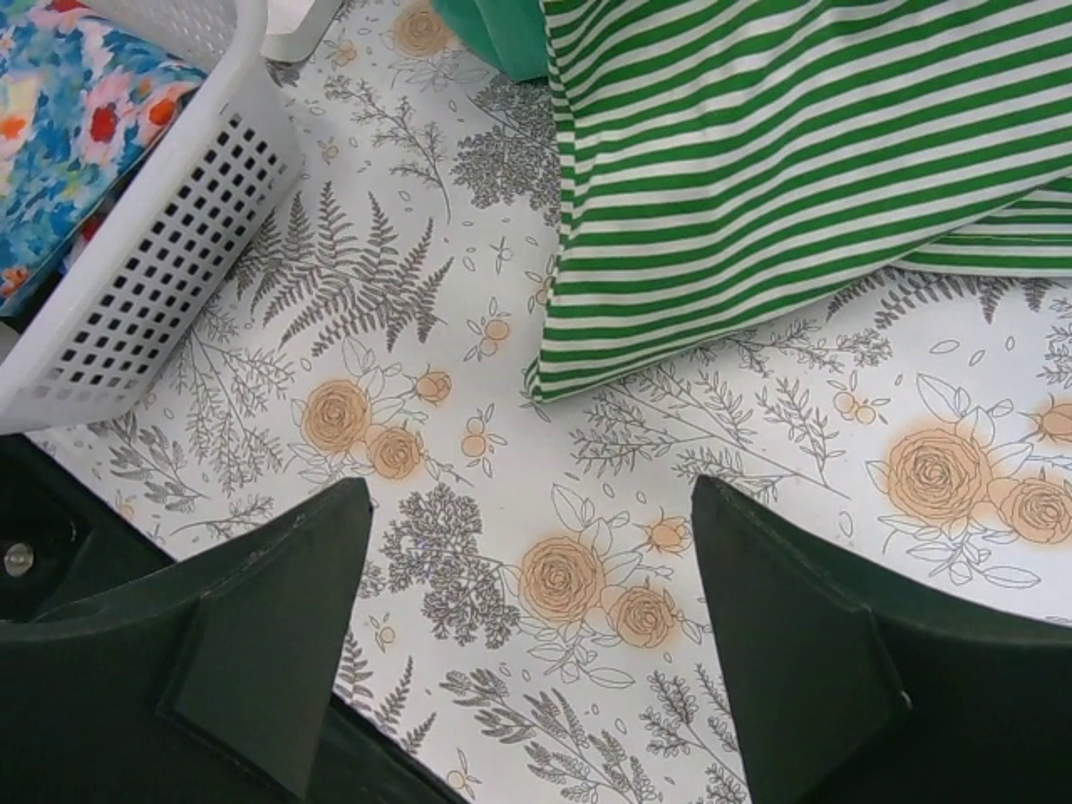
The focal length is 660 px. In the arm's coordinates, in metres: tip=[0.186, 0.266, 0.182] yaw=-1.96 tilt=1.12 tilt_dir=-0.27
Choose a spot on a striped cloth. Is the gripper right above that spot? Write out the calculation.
Striped cloth: pixel (764, 151)
Where the gripper would land: (620, 531)
Error right in the picture ≈ 0.071 m
Error up in the picture ≈ 0.151 m
Picture right, in the arm's axes = (cos(yaw), sin(yaw)) = (cos(-1.96), sin(-1.96)) = (-0.379, -0.925)
Picture up, in the arm's axes = (-sin(yaw), cos(yaw)) = (0.925, -0.379)
Move = error right * picture right + error up * picture up = 0.071 * (-0.379, -0.925) + 0.151 * (0.925, -0.379) = (0.113, -0.123) m
New position = tip + move = (0.186, 0.266) + (0.113, -0.123) = (0.299, 0.143) m
Length of the move = sqrt(0.113^2 + (-0.123)^2) = 0.167 m
Lined up (within 0.02 m)? 0.167 >= 0.02, so no
